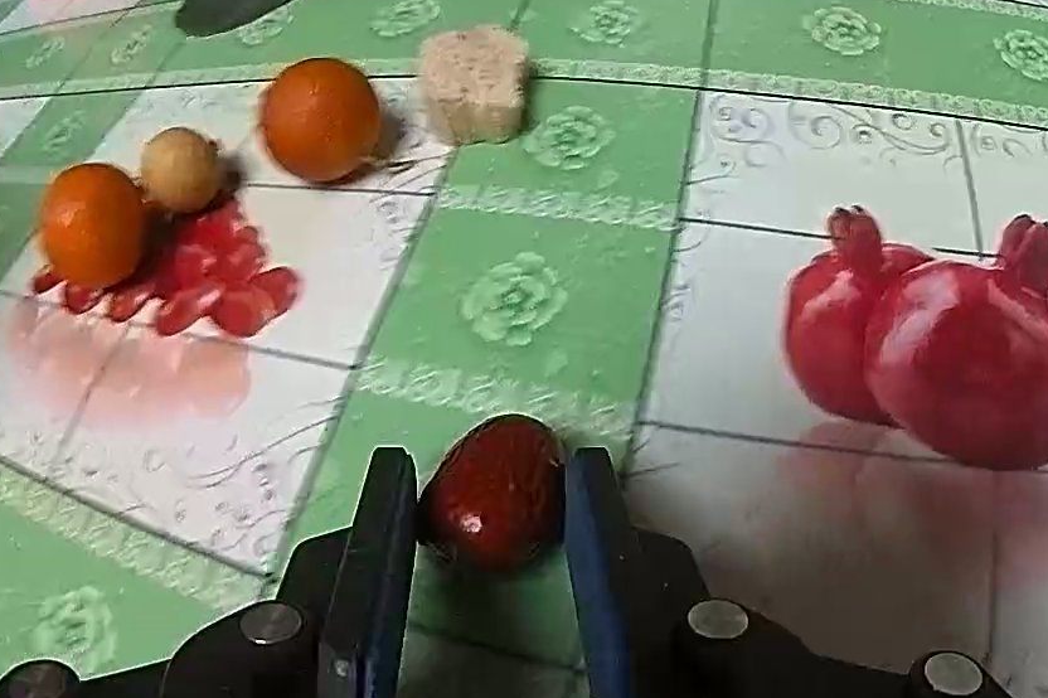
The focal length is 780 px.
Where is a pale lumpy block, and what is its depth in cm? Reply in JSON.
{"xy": [475, 83], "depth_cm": 18.4}
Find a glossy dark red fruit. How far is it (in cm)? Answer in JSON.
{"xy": [495, 493], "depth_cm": 11.4}
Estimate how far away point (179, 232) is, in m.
0.201
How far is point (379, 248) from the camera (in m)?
0.179
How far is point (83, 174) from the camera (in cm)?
17.8
